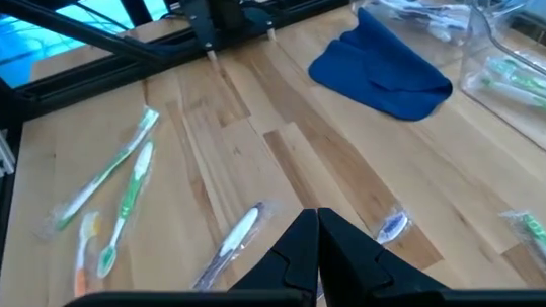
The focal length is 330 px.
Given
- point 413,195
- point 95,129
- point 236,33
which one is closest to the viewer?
point 413,195

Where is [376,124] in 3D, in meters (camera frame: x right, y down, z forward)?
(0.126, -0.036, 0.396)

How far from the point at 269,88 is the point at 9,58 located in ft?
7.943

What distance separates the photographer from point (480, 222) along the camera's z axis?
29.4 cm

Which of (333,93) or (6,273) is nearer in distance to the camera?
(6,273)

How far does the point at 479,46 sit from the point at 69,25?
22.22 inches

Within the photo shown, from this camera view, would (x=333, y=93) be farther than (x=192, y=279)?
Yes

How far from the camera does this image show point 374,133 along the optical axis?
1.273 feet

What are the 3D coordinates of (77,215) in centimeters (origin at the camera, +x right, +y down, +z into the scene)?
(-22.0, 7.0, 38.0)

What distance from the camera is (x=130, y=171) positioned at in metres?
0.410

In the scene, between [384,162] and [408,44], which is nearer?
[384,162]

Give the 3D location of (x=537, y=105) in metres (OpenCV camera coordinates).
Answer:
(0.305, -0.055, 0.362)

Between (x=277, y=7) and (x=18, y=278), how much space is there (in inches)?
20.58

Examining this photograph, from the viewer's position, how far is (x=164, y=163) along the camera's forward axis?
0.412m

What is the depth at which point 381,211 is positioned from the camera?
1.050 ft

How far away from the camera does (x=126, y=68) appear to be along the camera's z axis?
534 mm

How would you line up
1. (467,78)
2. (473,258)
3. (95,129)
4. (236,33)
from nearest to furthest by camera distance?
1. (473,258)
2. (467,78)
3. (95,129)
4. (236,33)

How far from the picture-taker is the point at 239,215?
0.345 meters

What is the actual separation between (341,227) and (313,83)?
0.400 meters

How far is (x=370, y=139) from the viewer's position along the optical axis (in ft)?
1.254

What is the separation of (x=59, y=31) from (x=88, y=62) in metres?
0.099

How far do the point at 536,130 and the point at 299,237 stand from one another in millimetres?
393

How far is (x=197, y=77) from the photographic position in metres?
0.520
